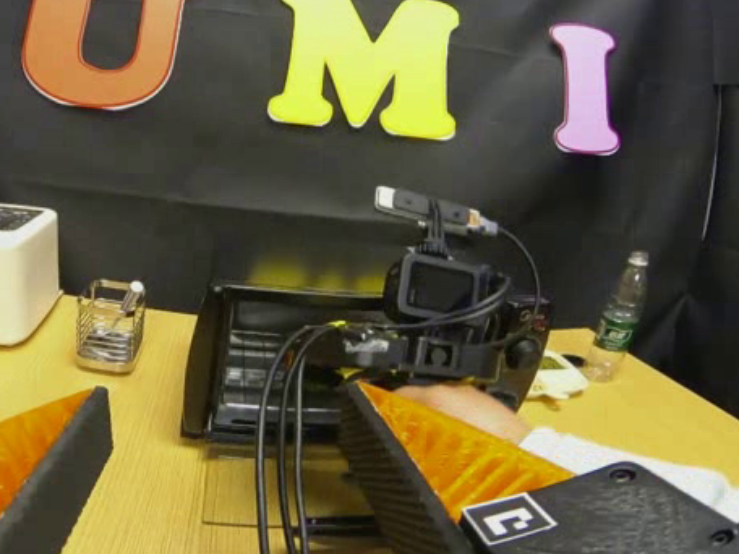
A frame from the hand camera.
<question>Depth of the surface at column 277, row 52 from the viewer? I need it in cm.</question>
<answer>78.2 cm</answer>
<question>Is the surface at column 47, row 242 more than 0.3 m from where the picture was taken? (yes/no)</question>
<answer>yes</answer>
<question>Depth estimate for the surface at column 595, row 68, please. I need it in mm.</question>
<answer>884 mm</answer>
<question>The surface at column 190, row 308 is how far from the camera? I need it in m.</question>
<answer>0.844 m</answer>
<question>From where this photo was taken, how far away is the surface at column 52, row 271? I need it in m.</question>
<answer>0.622 m</answer>
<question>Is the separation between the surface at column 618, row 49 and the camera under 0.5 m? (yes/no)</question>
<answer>no</answer>
